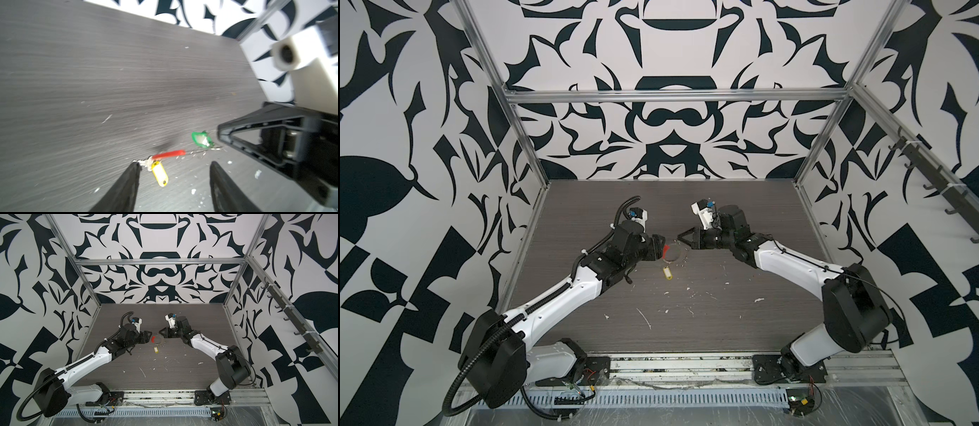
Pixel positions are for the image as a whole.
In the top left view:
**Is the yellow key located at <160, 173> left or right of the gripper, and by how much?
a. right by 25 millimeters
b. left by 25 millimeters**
b

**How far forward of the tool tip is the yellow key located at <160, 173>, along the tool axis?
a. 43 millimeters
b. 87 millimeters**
b

